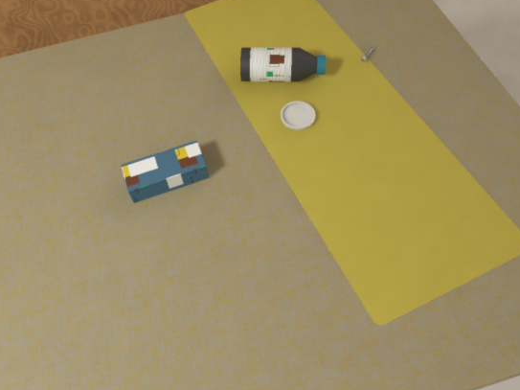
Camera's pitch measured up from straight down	29°
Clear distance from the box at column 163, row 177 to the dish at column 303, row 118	0.135 meters
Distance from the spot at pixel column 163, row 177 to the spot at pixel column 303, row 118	0.235 meters
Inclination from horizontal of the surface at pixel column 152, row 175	0°
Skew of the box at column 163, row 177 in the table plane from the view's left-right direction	21°
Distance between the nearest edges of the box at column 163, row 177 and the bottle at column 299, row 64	0.139 meters
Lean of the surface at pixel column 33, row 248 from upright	90°
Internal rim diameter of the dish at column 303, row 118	0.048 meters
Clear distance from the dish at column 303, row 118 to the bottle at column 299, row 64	0.035 meters
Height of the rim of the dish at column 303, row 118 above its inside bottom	0.006 meters
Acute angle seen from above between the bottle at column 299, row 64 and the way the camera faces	86°
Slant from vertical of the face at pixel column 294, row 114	90°
